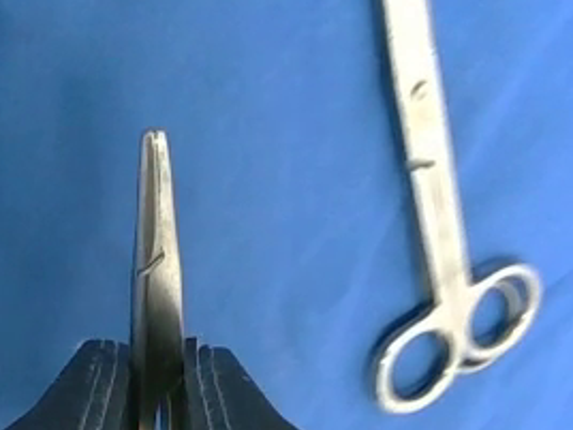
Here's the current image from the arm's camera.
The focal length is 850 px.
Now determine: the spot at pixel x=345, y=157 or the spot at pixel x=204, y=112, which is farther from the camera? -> The spot at pixel x=345, y=157.
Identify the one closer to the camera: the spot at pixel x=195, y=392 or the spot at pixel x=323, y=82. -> The spot at pixel x=195, y=392.
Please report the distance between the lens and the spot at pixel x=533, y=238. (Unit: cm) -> About 23.4 centimetres.
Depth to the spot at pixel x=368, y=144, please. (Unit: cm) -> About 18.7 centimetres.
